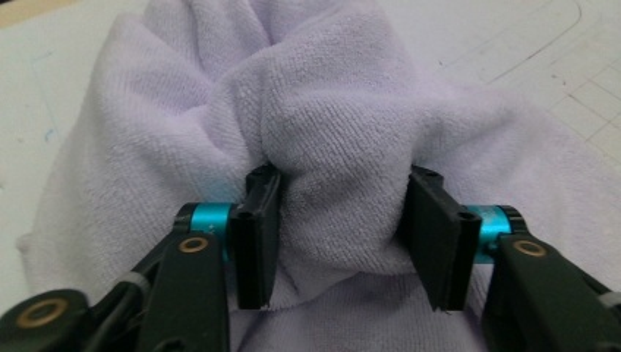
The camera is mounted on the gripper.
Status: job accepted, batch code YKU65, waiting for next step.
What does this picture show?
A crumpled pale lilac towel lies on a white, marked surface, with a fold of it between two black gripper jaws that have blue parts.

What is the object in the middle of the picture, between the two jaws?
A lilac towel

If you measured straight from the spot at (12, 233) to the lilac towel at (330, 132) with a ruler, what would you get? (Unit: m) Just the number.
0.161

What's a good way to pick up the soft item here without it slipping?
Pinch a thick fold firmly

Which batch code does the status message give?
YKU65

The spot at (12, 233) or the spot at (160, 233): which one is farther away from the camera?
spot at (12, 233)

